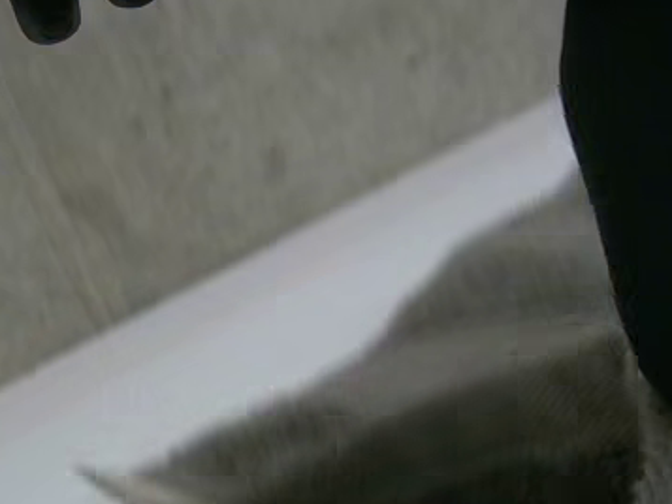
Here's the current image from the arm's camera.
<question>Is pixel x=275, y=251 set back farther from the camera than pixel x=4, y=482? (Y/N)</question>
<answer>Y</answer>
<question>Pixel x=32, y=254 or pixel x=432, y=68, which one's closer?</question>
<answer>pixel x=32, y=254</answer>
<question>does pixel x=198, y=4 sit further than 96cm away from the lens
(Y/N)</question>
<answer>N</answer>
